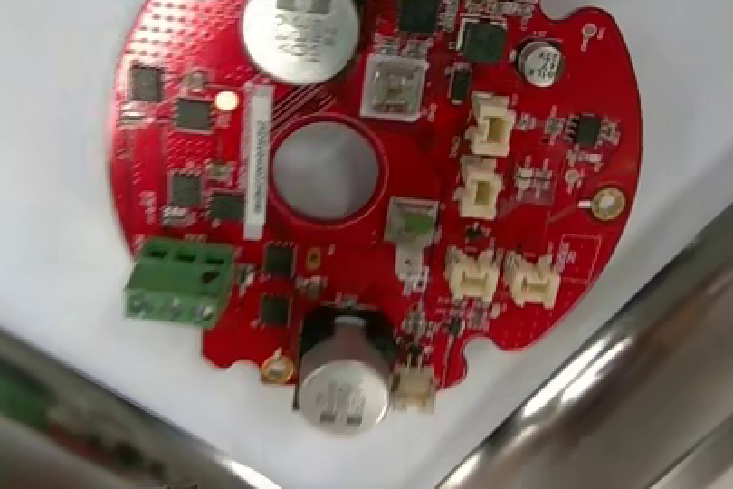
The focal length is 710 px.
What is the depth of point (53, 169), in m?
0.12
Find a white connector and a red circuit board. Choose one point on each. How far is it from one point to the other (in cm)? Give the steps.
White connector: at (493, 122), depth ≈ 11.4 cm
Red circuit board: at (552, 194), depth ≈ 12.4 cm
Difference in the image plane ≈ 1.7 cm
Depth difference = 12.4 - 11.4 = 1.0 cm
Total distance = √(difference in the image plane² + depth difference²) = √(1.7² + 1.0²) = 2.0 cm
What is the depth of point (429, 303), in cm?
13.2
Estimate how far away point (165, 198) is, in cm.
12.4
